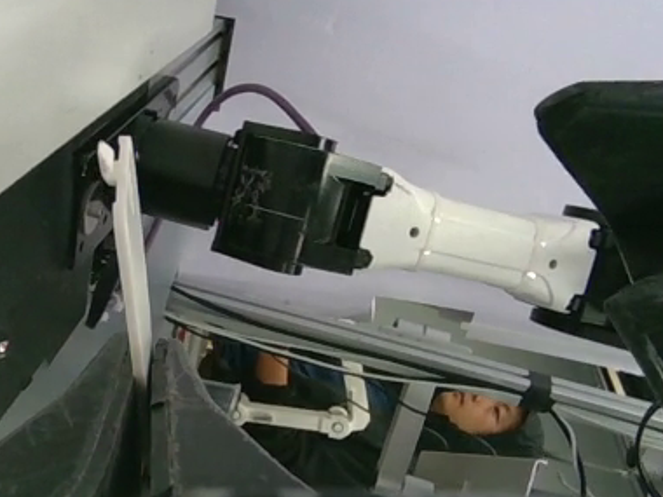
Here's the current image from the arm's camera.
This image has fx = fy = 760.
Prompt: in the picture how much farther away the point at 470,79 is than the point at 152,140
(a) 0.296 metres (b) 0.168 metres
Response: (a) 0.296 metres

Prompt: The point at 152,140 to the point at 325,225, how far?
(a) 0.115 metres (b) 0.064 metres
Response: (a) 0.115 metres

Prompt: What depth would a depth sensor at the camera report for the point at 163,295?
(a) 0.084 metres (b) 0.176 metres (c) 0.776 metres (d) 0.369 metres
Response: (c) 0.776 metres

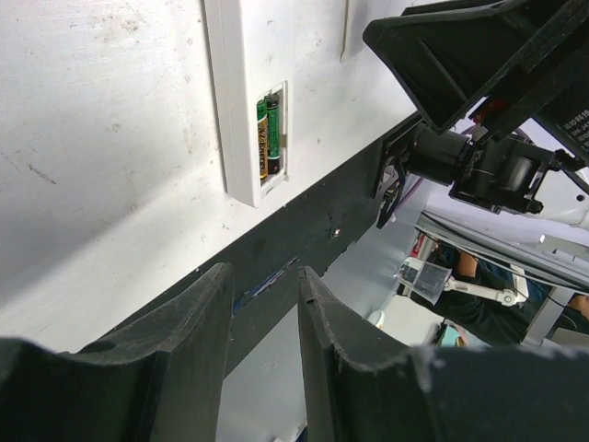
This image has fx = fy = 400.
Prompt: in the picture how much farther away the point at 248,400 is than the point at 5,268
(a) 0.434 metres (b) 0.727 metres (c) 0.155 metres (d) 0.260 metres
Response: (d) 0.260 metres

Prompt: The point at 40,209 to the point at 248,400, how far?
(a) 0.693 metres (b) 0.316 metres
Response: (b) 0.316 metres

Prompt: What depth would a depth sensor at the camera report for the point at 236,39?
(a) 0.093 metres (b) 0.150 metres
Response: (b) 0.150 metres

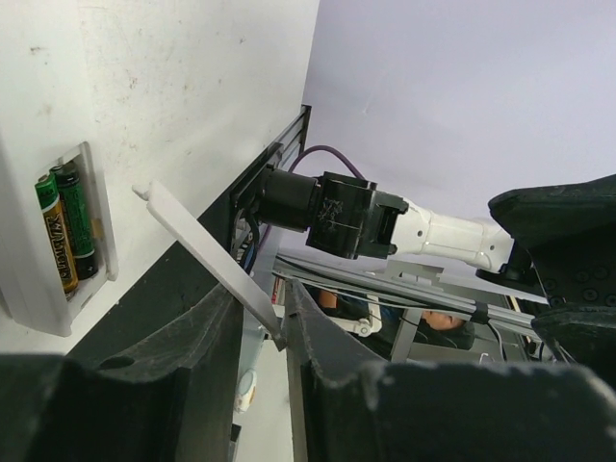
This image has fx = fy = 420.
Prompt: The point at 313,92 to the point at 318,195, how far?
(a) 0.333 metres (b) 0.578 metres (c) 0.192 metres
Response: (a) 0.333 metres

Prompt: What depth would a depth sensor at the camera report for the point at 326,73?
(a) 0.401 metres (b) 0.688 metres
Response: (b) 0.688 metres

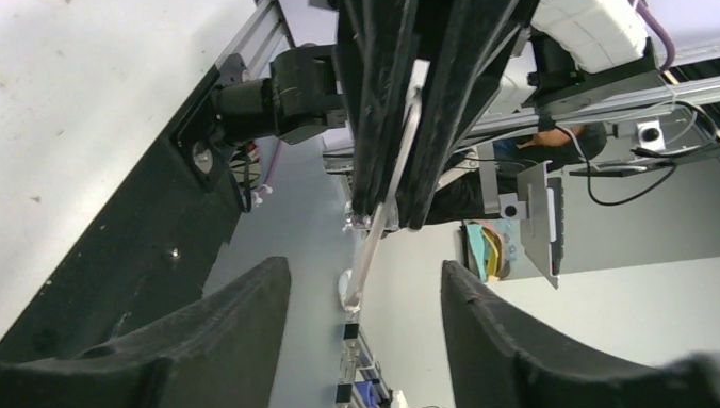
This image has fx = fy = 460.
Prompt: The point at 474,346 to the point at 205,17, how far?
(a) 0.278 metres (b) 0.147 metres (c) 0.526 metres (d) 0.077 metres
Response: (c) 0.526 metres

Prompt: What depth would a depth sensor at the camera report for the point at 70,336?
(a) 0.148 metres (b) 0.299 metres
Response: (b) 0.299 metres

